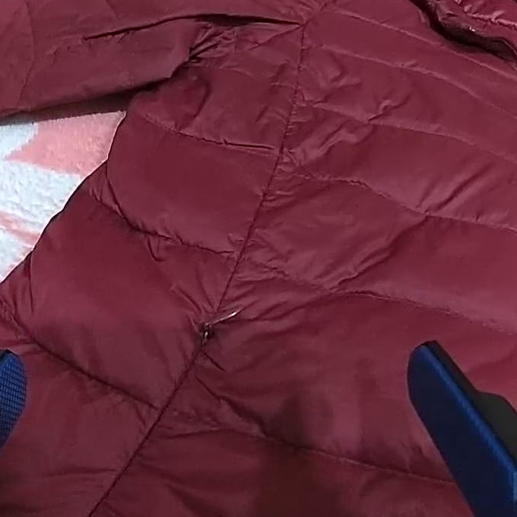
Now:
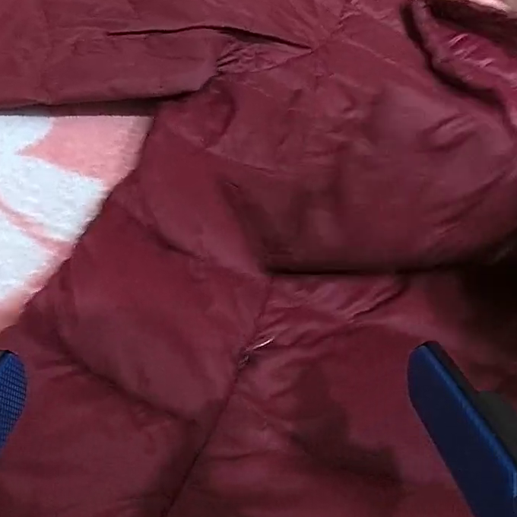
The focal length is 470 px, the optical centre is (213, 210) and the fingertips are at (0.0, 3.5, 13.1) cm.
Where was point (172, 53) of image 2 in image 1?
[143, 47]
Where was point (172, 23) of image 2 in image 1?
[147, 19]
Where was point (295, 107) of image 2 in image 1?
[278, 82]
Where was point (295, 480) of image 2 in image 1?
[252, 460]
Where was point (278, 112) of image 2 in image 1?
[257, 89]
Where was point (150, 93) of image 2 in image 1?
[121, 87]
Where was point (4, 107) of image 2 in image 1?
out of view
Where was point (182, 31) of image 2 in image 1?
[156, 25]
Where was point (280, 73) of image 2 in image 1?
[263, 51]
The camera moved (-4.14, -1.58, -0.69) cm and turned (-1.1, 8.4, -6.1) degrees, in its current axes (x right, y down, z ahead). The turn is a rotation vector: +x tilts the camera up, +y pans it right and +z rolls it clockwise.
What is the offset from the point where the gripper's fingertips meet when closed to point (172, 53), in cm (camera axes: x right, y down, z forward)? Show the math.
In image 1: (143, 47)
Lens distortion: small
With the camera's turn undone = (143, 47) rotated by (1.1, -8.4, 6.1) degrees = (89, 21)
Disparity in x = 89 - 172 = -83 px
Pixels from centre = 89 - 213 = -124 px
Depth = (focal length * move right - pixels from centre * move ahead) / disparity = (470 * (-4.14) - (-124) * (-0.69)) / (-83) = (-1945.8 - 85.56) / (-83) = -2031.36 / (-83) = 24.5 cm
Right of the camera: about -2.2 cm
Down from the camera: about -8.6 cm
From the fingertips = (right, down, depth) - fingertips = (-2.2, -8.6, 24.5) - (0.0, 3.5, 13.1) = (-2.2, -12.1, 11.4) cm
Would closing now pinch that exact spot? no
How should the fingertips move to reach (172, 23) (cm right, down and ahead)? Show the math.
In image 1: (147, 19)
Lens distortion: noticeable, but triangulation still works here
With the camera's turn undone = (147, 19) rotated by (1.1, -8.4, 6.1) degrees = (96, -7)
Disparity in x = 96 - 172 = -76 px
Pixels from centre = 96 - 213 = -117 px
Depth = (focal length * move right - pixels from centre * move ahead) / disparity = (470 * (-4.14) - (-117) * (-0.69)) / (-76) = (-1945.8 - 80.73) / (-76) = -2026.53 / (-76) = 26.7 cm
Right of the camera: about -2.4 cm
Down from the camera: about -11.2 cm
From the fingertips = (right, down, depth) - fingertips = (-2.4, -11.2, 26.7) - (0.0, 3.5, 13.1) = (-2.4, -14.7, 13.6) cm
Would closing now pinch that exact spot? no
